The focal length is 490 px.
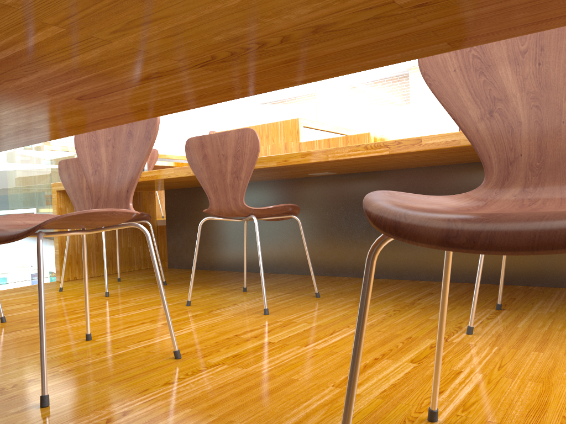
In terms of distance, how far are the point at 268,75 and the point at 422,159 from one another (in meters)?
1.45

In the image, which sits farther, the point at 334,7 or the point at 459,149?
the point at 459,149

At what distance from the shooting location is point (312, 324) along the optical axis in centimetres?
161

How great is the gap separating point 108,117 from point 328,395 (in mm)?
685

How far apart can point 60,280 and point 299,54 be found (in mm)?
2848

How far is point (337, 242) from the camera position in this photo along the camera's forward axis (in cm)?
267

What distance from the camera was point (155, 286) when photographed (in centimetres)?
261

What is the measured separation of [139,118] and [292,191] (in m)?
1.98

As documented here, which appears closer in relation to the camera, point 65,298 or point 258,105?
point 65,298

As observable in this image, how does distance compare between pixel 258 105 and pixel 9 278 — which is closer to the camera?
pixel 9 278

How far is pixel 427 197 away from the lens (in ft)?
2.48

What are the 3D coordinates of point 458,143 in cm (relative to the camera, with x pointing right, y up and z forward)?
(56, 22, 157)

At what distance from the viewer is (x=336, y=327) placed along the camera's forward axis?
5.10 feet

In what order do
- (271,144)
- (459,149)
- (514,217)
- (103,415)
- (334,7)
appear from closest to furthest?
1. (334,7)
2. (514,217)
3. (103,415)
4. (459,149)
5. (271,144)

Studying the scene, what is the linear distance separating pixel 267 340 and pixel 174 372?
1.08 ft

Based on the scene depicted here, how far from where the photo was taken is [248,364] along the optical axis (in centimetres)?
123

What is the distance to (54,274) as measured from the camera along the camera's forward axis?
9.87 ft

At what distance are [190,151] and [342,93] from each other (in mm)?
4017

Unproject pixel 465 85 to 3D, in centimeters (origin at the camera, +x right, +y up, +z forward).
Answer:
(29, 20, 79)

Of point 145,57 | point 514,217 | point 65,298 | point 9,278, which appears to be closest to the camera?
point 514,217

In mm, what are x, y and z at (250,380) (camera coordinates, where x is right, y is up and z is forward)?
(-74, -381, 1110)

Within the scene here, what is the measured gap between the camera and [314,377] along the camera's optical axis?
1.11 meters

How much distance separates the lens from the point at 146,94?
27.6 inches
